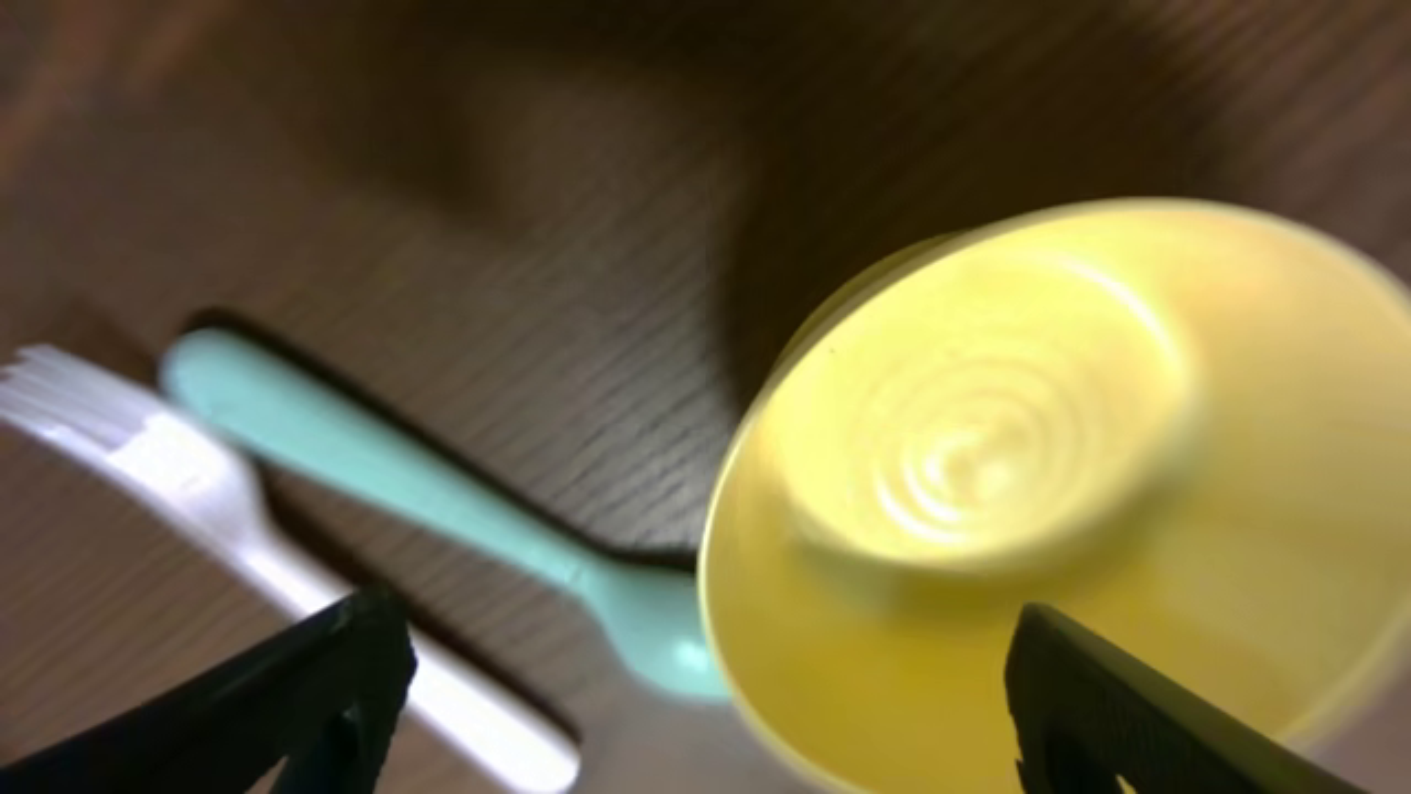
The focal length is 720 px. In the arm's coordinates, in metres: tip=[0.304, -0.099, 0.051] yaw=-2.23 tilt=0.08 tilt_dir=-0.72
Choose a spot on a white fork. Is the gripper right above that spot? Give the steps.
White fork: at (71, 404)
Spot straight below the gripper: (699, 446)
Offset right in the image ≈ -0.139 m
Offset up in the image ≈ 0.009 m
Image right, in the arm's axes = (cos(yaw), sin(yaw)) = (cos(-2.23), sin(-2.23)) = (-0.612, -0.790)
Image up, in the arm's axes = (-sin(yaw), cos(yaw)) = (0.790, -0.612)
Move = offset right × image right + offset up × image up = -0.139 × (-0.612, -0.790) + 0.009 × (0.790, -0.612) = (0.092, 0.104) m
Goal = tip + move = (0.304, -0.099) + (0.092, 0.104) = (0.396, 0.005) m
Length of the move = √(0.092² + 0.104²) = 0.139 m
Lined up (within 0.02 m)? 0.139 ≥ 0.02, so no
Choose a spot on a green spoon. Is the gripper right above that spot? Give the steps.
Green spoon: at (237, 387)
Spot straight below the gripper: (699, 446)
Offset right in the image ≈ -0.099 m
Offset up in the image ≈ 0.015 m
Image right, in the arm's axes = (cos(yaw), sin(yaw)) = (cos(-2.23), sin(-2.23)) = (-0.612, -0.790)
Image up, in the arm's axes = (-sin(yaw), cos(yaw)) = (0.790, -0.612)
Move = offset right × image right + offset up × image up = -0.099 × (-0.612, -0.790) + 0.015 × (0.790, -0.612) = (0.072, 0.069) m
Goal = tip + move = (0.304, -0.099) + (0.072, 0.069) = (0.376, -0.030) m
Length of the move = √(0.072² + 0.069²) = 0.100 m
Lined up (within 0.02 m)? 0.100 ≥ 0.02, so no
